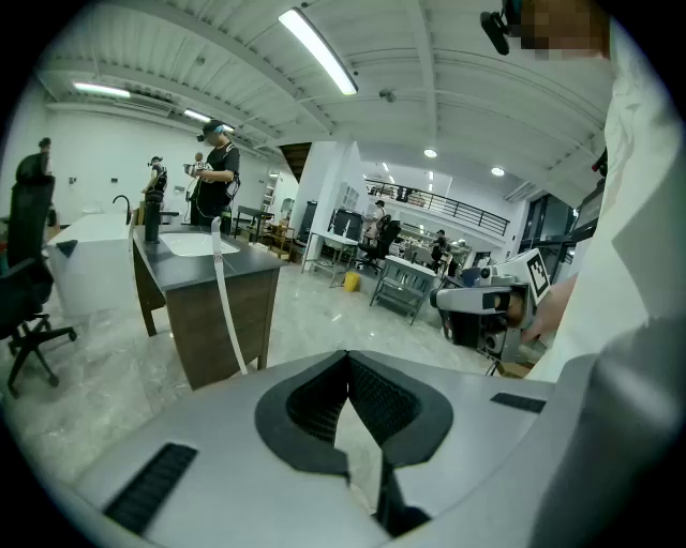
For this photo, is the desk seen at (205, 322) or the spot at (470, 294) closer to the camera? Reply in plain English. In the comparison between the desk seen at (205, 322) and the spot at (470, 294), the closer to the camera is the spot at (470, 294).
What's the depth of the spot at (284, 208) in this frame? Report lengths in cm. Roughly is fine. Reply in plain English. Relative to the camera, the spot at (284, 208) sits at a depth of 425 centimeters.
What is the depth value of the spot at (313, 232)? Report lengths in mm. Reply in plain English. The camera sees the spot at (313, 232) at a depth of 2705 millimeters.
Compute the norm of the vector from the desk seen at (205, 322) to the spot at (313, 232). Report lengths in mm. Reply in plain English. The actual distance between the desk seen at (205, 322) and the spot at (313, 232) is close to 2435 millimeters.
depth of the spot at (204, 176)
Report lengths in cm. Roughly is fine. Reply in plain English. The distance from the camera to the spot at (204, 176) is 101 centimeters.
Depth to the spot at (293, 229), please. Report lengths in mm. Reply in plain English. Seen from the camera, the spot at (293, 229) lies at a depth of 3150 millimeters.
